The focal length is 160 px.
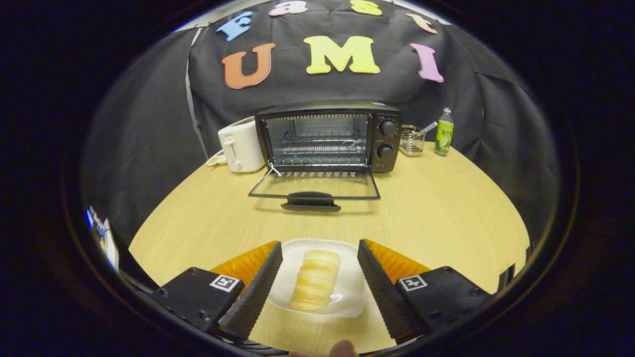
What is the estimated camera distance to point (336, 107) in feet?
0.961

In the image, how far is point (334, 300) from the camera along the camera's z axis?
16.3 centimetres

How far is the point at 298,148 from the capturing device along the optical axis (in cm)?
46.4

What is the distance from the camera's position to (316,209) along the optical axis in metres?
0.286

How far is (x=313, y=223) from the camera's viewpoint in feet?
0.920

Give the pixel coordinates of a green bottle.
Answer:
(444, 133)

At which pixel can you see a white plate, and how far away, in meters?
(347, 297), 0.164 meters

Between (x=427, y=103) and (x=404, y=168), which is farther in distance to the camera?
(x=427, y=103)

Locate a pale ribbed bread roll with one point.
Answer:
[315,286]

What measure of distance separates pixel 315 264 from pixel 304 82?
76.9 centimetres

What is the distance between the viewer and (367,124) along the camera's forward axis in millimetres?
311

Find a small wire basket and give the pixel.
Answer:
(412, 140)

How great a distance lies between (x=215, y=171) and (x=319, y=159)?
15.16 inches

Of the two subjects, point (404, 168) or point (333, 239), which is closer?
point (333, 239)

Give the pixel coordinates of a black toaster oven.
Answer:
[328, 136]

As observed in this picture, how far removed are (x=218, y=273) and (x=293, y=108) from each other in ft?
1.142

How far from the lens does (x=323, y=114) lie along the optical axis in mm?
305

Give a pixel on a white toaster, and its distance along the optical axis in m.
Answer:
(241,146), 0.393 m

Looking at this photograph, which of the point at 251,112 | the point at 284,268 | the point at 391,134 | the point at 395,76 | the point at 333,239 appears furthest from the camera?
the point at 251,112

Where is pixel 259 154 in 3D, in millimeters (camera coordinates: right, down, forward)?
(-175, -98, 429)

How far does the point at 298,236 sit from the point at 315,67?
0.769 m

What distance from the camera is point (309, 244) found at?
0.800ft

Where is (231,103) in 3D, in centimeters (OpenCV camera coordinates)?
(-46.8, -48.3, 64.5)
